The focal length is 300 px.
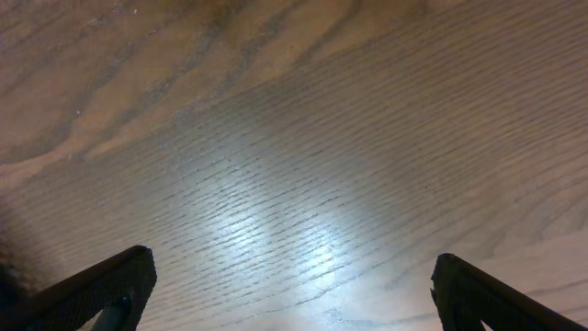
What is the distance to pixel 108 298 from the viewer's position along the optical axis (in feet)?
0.245

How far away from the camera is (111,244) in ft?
0.698

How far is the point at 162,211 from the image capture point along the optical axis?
20.3 cm

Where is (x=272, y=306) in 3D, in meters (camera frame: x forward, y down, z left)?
(0.236, 0.113, 0.015)

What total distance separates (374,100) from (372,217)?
0.265 ft

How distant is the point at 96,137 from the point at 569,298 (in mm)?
368

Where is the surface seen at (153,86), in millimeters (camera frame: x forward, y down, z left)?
(173, -45, 80)

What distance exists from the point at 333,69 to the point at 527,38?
0.362 feet

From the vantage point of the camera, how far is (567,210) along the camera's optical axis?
207 mm

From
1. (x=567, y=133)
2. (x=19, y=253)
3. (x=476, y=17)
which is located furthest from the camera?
(x=19, y=253)

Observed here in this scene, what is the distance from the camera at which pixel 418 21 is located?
0.163 metres

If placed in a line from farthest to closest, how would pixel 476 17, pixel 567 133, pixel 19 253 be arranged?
pixel 19 253, pixel 567 133, pixel 476 17

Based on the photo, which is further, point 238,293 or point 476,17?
point 238,293

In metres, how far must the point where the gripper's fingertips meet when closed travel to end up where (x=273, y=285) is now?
0.146

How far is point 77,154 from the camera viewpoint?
188 mm

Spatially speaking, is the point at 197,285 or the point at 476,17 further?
the point at 197,285

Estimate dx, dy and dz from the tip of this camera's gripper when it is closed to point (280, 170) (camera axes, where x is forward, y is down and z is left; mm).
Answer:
(99, -31, 7)

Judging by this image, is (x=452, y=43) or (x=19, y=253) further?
(x=19, y=253)

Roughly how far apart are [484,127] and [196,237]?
205 millimetres

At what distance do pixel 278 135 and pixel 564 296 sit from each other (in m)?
0.262

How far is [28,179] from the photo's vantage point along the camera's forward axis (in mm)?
194

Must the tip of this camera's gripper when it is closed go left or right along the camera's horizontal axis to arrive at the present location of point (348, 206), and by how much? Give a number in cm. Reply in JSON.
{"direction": "right", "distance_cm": 3.9}

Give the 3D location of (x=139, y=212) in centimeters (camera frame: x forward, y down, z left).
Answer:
(20.4, 3.3, 10.4)

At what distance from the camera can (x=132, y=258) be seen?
0.087m

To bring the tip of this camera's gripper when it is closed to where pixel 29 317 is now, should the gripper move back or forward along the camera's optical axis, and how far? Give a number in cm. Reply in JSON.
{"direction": "back", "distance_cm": 3.7}

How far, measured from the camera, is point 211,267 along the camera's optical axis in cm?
22.1

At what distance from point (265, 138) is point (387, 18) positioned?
0.096m
